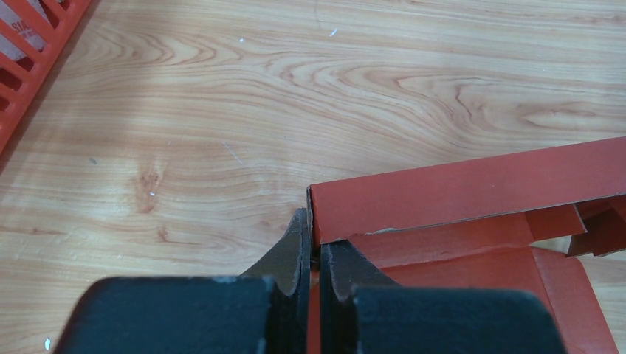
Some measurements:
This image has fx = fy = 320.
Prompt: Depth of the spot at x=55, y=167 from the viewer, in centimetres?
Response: 19.6 centimetres

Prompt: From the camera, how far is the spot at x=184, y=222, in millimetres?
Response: 186 millimetres

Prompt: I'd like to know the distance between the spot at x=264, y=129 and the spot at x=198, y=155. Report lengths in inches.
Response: 1.7 inches

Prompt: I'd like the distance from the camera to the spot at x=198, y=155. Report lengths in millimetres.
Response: 198 millimetres

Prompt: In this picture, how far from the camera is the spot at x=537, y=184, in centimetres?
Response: 10.6 centimetres

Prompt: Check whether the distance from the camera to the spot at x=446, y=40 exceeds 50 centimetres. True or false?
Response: false

